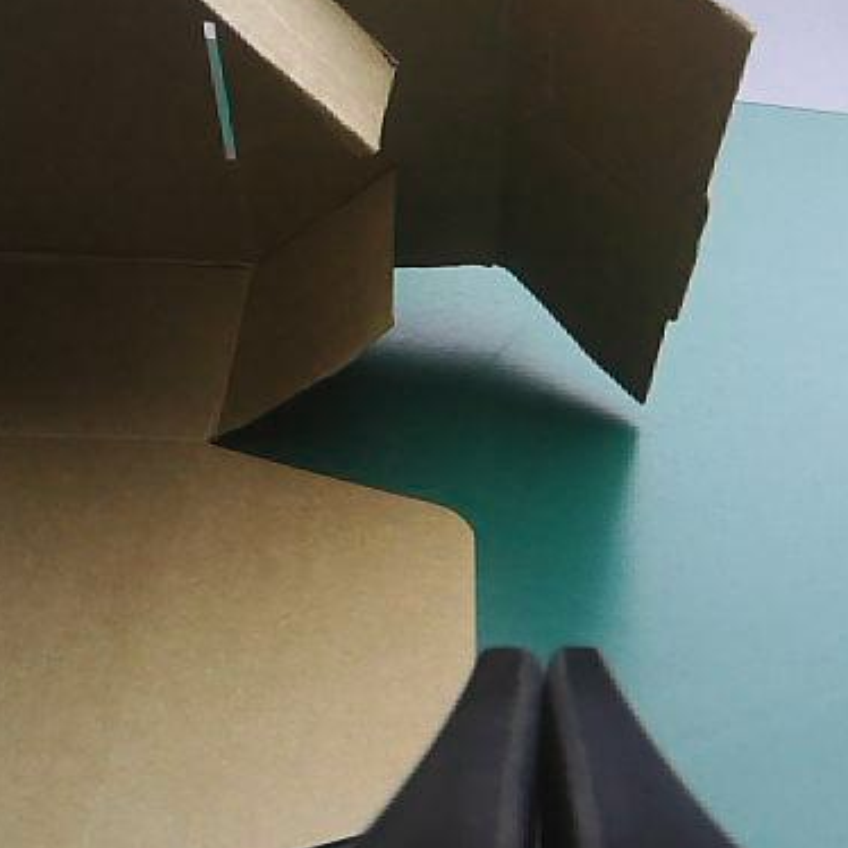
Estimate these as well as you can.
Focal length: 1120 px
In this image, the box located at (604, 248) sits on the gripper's right.
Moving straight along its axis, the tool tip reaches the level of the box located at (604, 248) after 10 in.
